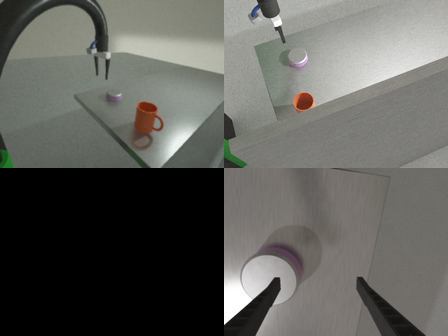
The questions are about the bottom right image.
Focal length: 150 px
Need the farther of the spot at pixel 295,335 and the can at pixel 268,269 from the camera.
spot at pixel 295,335
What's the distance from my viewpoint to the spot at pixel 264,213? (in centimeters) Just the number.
22.3
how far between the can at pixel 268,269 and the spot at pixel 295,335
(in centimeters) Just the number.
14.8
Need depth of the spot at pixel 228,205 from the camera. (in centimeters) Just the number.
21.5
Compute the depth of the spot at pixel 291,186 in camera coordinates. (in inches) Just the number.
8.6
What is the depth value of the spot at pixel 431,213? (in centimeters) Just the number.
91.9
